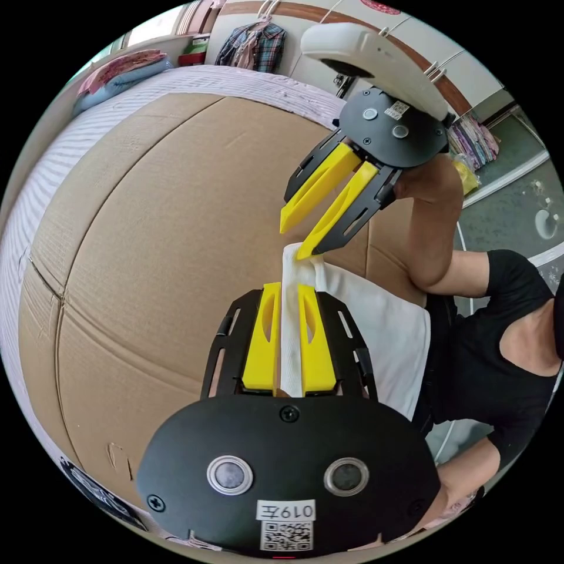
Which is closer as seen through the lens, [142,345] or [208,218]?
[142,345]

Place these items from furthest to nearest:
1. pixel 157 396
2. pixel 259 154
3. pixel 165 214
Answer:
pixel 259 154, pixel 165 214, pixel 157 396

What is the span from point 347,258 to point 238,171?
33.1 cm

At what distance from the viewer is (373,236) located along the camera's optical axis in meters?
0.416

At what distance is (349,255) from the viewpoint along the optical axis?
370 mm

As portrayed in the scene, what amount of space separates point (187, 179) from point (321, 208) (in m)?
0.320

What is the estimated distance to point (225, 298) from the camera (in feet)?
0.907

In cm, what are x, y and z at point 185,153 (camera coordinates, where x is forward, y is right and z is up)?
(29.6, -25.1, 33.9)

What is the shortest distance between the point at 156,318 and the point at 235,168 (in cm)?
36.7

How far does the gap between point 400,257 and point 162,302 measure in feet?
2.041

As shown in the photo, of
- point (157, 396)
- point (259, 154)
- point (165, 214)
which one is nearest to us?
point (157, 396)

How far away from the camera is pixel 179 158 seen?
0.945ft

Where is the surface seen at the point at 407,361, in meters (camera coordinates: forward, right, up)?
(0.324, 0.311, -0.188)

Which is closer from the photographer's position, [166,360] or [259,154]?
[166,360]

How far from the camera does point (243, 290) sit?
28.8 centimetres

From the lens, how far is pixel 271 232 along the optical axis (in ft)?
1.061

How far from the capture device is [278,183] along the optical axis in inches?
13.97

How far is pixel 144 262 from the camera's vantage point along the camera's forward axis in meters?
0.239

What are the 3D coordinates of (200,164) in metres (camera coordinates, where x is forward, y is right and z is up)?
(0.303, -0.202, 0.292)

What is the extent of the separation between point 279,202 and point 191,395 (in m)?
0.425

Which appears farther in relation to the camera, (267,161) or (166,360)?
(267,161)

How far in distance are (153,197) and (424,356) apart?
2.606 feet

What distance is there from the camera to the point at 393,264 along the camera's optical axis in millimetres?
422
